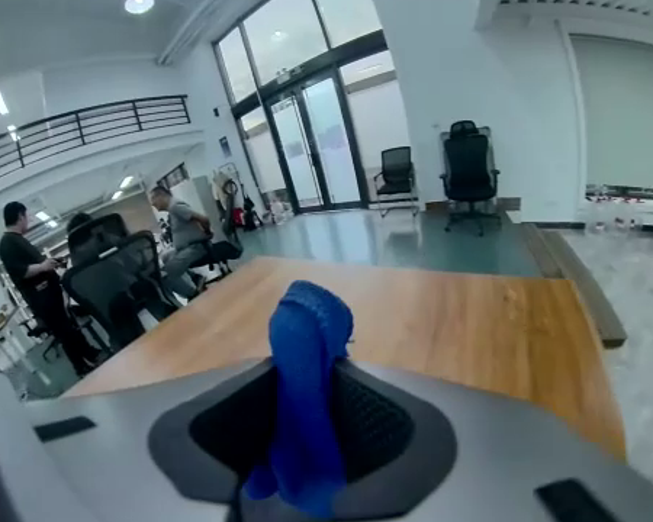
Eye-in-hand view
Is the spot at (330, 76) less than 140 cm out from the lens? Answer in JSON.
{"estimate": false}
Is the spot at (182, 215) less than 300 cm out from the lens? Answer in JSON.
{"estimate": true}
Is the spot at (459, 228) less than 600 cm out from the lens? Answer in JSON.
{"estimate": true}
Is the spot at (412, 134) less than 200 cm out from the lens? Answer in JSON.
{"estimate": false}
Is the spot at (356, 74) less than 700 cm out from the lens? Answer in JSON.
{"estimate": true}
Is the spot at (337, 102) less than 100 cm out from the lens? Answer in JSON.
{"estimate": false}
